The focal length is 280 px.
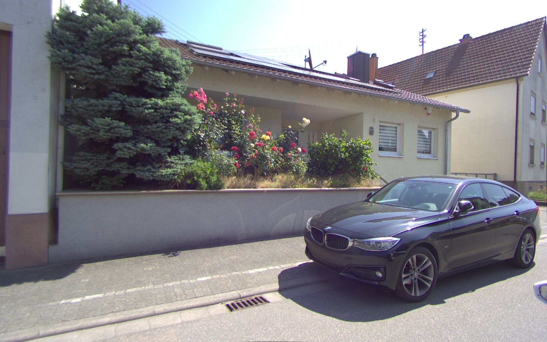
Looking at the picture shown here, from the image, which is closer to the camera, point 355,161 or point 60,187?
point 60,187

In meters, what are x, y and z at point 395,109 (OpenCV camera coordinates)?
(4.89, -2.51, 11.46)

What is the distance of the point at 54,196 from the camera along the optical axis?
14.2 ft

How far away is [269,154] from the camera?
686 centimetres

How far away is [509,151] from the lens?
50.5ft

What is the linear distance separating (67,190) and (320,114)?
9.09 m

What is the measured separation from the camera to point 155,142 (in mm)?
5075

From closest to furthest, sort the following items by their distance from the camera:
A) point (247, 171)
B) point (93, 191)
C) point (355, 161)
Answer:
point (93, 191) < point (247, 171) < point (355, 161)

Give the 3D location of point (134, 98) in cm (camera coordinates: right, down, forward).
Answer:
(-242, -122, 481)

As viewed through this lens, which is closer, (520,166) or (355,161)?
(355,161)

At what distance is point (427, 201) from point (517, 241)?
1892 millimetres

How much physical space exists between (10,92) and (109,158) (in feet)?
4.99

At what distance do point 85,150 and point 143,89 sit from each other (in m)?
1.43

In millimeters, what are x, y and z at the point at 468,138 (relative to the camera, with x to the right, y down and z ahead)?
(11631, -2024, 16908)

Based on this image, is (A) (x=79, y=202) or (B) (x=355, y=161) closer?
(A) (x=79, y=202)

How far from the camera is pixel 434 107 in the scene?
12.2 metres

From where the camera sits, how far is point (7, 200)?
403 centimetres

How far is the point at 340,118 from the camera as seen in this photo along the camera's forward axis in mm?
11655

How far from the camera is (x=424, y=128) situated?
1262 centimetres

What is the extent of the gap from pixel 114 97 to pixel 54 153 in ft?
4.71

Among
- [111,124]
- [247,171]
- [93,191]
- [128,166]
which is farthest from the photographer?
[247,171]

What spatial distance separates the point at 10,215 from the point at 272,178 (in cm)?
486

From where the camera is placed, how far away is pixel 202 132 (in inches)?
261
